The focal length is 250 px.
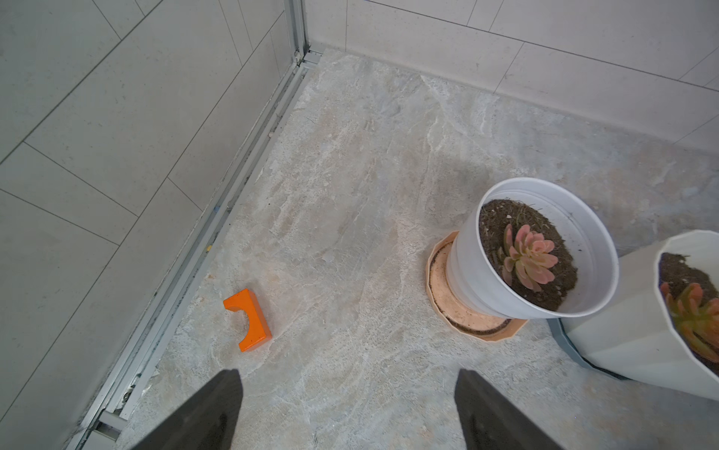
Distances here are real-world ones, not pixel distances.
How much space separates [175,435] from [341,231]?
30.3cm

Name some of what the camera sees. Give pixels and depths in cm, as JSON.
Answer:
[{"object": "white pot", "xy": [533, 249], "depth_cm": 24.4}, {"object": "orange block", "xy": [259, 323], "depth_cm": 27.9}]

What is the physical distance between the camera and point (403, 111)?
17.66 inches

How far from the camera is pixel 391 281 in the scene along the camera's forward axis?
33.5 cm

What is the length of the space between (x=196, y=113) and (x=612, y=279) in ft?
1.61

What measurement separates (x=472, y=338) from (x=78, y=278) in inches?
17.30

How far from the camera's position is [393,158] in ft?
1.34

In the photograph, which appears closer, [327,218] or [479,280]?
[479,280]

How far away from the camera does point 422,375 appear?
0.973 ft

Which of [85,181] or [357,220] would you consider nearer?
[85,181]

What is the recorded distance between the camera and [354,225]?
14.27 inches

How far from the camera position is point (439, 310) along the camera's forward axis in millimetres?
319

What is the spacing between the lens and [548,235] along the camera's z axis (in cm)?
27.1

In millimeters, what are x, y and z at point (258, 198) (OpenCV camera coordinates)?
(-135, -52, 371)

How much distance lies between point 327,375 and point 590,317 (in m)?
0.29

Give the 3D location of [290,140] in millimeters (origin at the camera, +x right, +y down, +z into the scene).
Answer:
(-98, -148, 414)

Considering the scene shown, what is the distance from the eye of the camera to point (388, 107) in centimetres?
45.1

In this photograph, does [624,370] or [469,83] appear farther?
[469,83]
